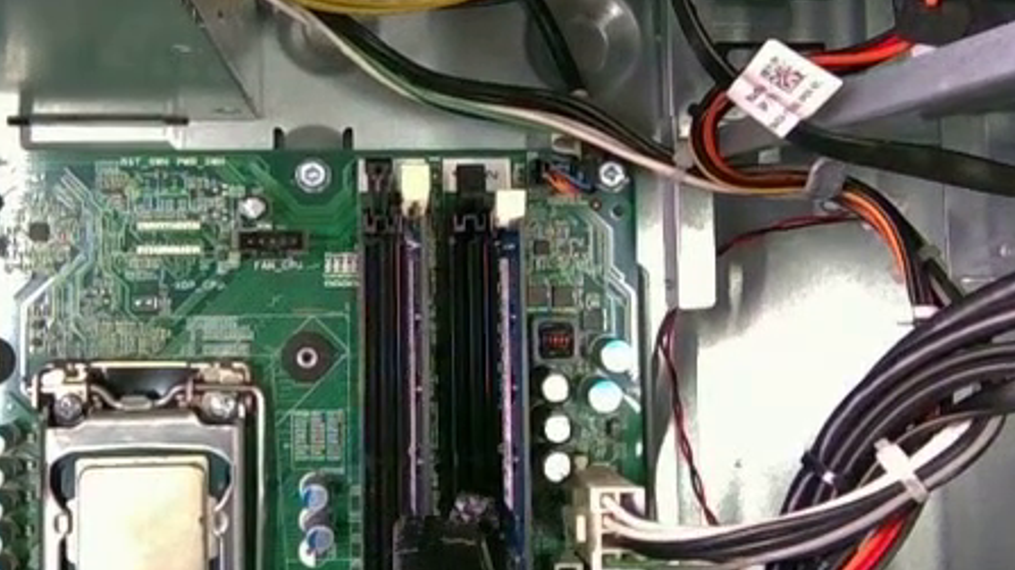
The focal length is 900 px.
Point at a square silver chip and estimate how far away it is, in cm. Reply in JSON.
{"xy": [144, 546], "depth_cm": 20.5}
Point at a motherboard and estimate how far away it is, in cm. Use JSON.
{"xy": [21, 416], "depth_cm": 21.0}
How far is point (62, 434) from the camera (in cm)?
20.6
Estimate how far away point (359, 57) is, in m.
0.211
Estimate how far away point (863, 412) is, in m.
0.172
